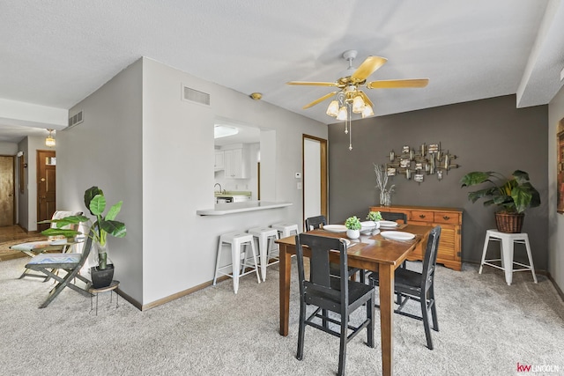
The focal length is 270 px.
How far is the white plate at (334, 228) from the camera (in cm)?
267.4
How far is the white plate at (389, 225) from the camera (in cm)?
286.1
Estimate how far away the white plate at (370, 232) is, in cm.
254.1
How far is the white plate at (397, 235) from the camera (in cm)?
231.2
